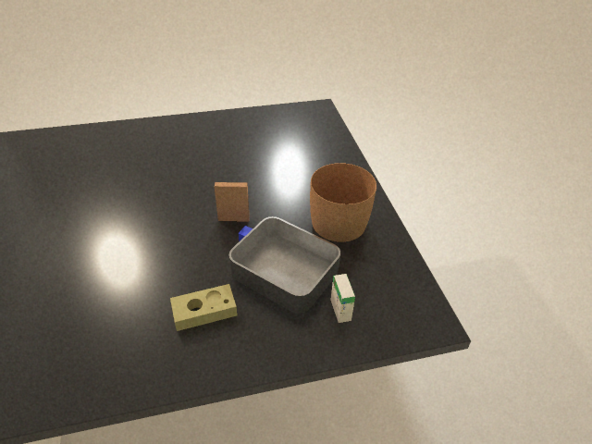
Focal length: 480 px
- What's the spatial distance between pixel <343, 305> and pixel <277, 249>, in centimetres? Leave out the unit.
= 23
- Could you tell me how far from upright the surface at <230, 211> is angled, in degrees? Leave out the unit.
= 0
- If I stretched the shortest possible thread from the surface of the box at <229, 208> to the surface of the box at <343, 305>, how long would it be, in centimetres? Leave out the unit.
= 29
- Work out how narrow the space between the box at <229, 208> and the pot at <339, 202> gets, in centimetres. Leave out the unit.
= 14
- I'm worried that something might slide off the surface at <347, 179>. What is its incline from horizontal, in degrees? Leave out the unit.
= 88
